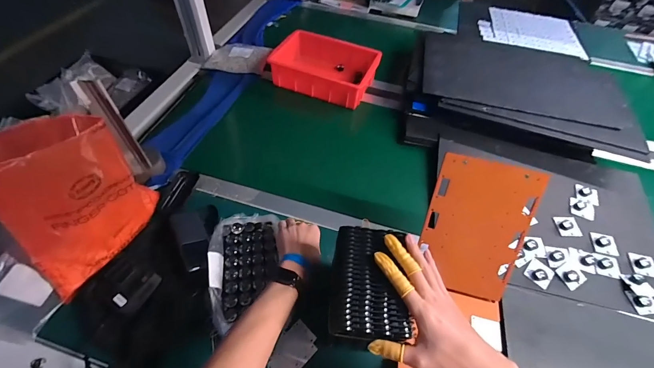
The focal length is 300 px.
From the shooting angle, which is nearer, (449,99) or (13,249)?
(13,249)

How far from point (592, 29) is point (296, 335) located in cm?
159.1

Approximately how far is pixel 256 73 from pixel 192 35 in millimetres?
224

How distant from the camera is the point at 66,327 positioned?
1.676ft

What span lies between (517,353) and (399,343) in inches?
11.50

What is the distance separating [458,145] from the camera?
757 millimetres

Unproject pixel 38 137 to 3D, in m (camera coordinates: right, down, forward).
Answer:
(-0.464, -0.076, 0.489)

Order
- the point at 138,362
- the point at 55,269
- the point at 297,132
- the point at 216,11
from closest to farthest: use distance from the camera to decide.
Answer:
1. the point at 138,362
2. the point at 55,269
3. the point at 297,132
4. the point at 216,11

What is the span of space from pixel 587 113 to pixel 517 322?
541mm

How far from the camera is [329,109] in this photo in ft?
3.12

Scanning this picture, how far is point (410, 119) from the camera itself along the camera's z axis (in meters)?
0.81

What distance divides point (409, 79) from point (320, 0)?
629 mm

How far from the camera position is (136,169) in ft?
2.12

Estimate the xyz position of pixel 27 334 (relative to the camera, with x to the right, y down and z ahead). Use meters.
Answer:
(-0.493, 0.248, 0.501)

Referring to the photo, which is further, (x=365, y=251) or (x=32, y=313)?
(x=32, y=313)

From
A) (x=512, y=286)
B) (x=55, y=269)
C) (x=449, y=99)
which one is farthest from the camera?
(x=449, y=99)

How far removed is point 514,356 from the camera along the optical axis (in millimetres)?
508

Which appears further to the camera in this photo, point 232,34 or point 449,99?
point 232,34

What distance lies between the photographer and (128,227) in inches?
22.03

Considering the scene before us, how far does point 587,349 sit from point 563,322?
0.05m

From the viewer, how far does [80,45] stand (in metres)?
1.41

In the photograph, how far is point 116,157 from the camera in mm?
492

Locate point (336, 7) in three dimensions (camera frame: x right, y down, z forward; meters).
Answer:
(0.039, -0.702, 1.212)
